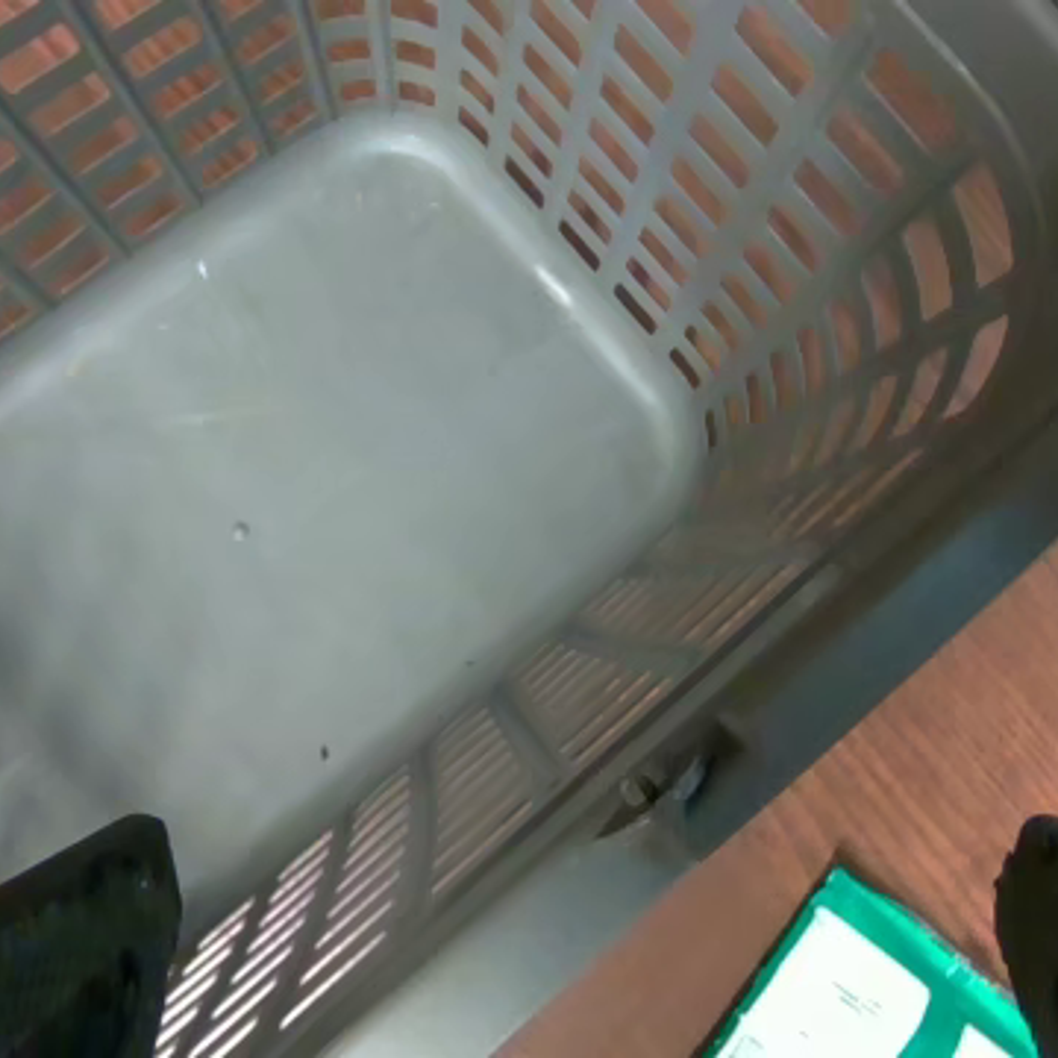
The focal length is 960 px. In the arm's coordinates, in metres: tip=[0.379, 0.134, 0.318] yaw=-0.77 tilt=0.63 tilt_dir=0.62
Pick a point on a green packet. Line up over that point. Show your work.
Green packet: at (862, 988)
Going straight down, the gripper lands at: (484, 730)
Offset right in the image: about 0.164 m
Offset up in the image: about -0.109 m
Image right, in the arm's axes = (cos(yaw), sin(yaw)) = (cos(-0.77), sin(-0.77)) = (0.718, -0.696)
Image up, in the arm's axes = (-sin(yaw), cos(yaw)) = (0.696, 0.718)
Move = offset right * image right + offset up * image up = 0.164 * (0.718, -0.696) + (-0.109) * (0.696, 0.718) = (0.042, -0.192) m
Goal = tip + move = (0.379, 0.134) + (0.042, -0.192) = (0.421, -0.058) m
Length of the move = sqrt(0.042^2 + (-0.192)^2) = 0.197 m
Lined up before moving (within 0.02 m)? 0.197 >= 0.02, so no
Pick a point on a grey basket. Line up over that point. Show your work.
Grey basket: at (257, 495)
Going straight down, the gripper lands at: (484, 730)
Offset right in the image: about -0.099 m
Offset up in the image: about 0.098 m
Image right, in the arm's axes = (cos(yaw), sin(yaw)) = (cos(-0.77), sin(-0.77)) = (0.718, -0.696)
Image up, in the arm's axes = (-sin(yaw), cos(yaw)) = (0.696, 0.718)
Move = offset right * image right + offset up * image up = -0.099 * (0.718, -0.696) + 0.098 * (0.696, 0.718) = (-0.003, 0.139) m
Goal = tip + move = (0.379, 0.134) + (-0.003, 0.139) = (0.376, 0.273) m
Length of the move = sqrt((-0.003)^2 + 0.139^2) = 0.139 m
Lined up before moving (within 0.02 m)? 0.139 >= 0.02, so no
